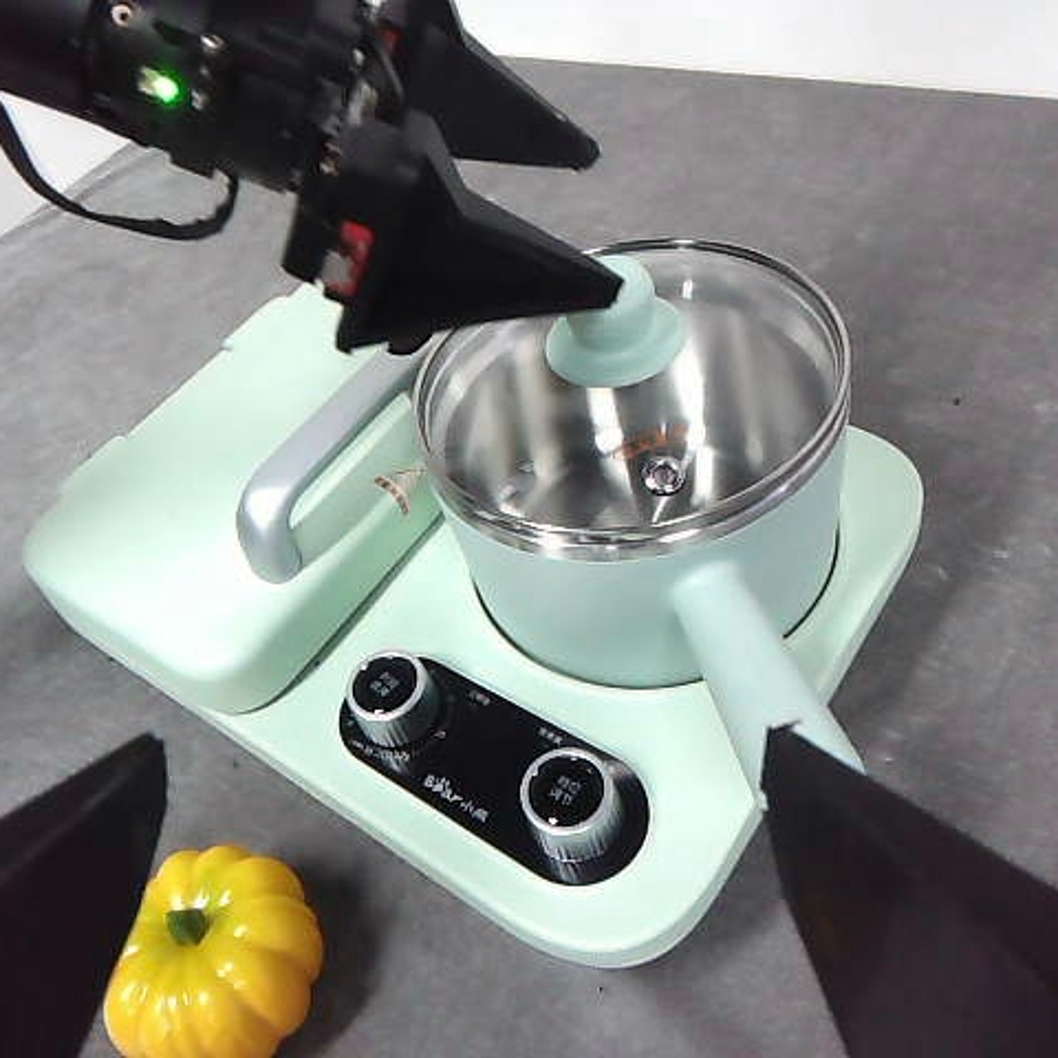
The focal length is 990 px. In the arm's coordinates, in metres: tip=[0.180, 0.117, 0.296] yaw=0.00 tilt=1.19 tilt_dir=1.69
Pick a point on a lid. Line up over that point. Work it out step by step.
Lid: pixel (633, 428)
Spot straight below the gripper: below the picture
Offset right in the picture ≈ 0.026 m
Offset up in the picture ≈ 0.213 m
Picture right, in the arm's axes = (cos(yaw), sin(yaw)) = (cos(0.00), sin(0.00)) = (1.000, 0.000)
Picture up, in the arm's axes = (-sin(yaw), cos(yaw)) = (0.000, 1.000)
Move = offset right × picture right + offset up × picture up = 0.026 × (1.000, 0.000) + 0.213 × (0.000, 1.000) = (0.026, 0.213) m
New position = tip + move = (0.180, 0.117) + (0.026, 0.213) = (0.206, 0.330) m
Length of the move = √(0.026² + 0.213²) = 0.215 m
Already lined up (within 0.02 m)? 0.215 ≥ 0.02, so no
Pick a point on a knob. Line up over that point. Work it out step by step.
Knob: pixel (569, 799)
Spot straight below the gripper: below the picture
Offset right in the picture ≈ -0.019 m
Offset up in the picture ≈ 0.110 m
Picture right, in the arm's axes = (cos(yaw), sin(yaw)) = (cos(0.00), sin(0.00)) = (1.000, 0.000)
Picture up, in the arm's axes = (-sin(yaw), cos(yaw)) = (0.000, 1.000)
Move = offset right × picture right + offset up × picture up = -0.019 × (1.000, 0.000) + 0.110 × (0.000, 1.000) = (-0.019, 0.110) m
New position = tip + move = (0.180, 0.117) + (-0.019, 0.110) = (0.161, 0.227) m
Length of the move = √((-0.019)² + 0.110²) = 0.112 m
Already lined up (within 0.02 m)? 0.112 ≥ 0.02, so no
